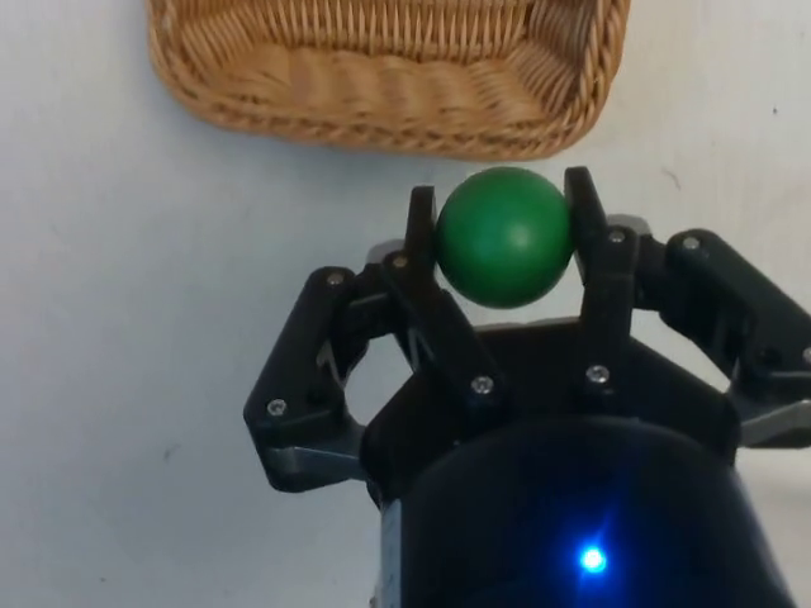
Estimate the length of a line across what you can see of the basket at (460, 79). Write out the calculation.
Real size: about 18.4 cm
Edges: (162, 80), (611, 80)
Apparent size = 611 - 162 = 449 px
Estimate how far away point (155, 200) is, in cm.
40.8
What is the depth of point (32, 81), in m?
0.377
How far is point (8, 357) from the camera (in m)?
0.454
